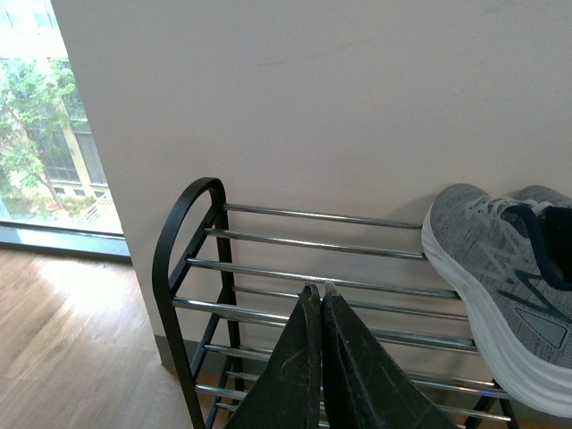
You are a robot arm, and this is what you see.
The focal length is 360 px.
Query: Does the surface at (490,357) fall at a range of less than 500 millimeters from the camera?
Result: yes
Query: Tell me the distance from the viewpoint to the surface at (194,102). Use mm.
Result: 436 millimeters
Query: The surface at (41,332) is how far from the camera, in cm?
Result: 96.5 centimeters
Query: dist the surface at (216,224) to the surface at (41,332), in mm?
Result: 811 millimeters
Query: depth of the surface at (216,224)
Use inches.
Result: 18.8 inches
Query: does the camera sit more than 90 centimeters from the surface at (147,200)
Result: no
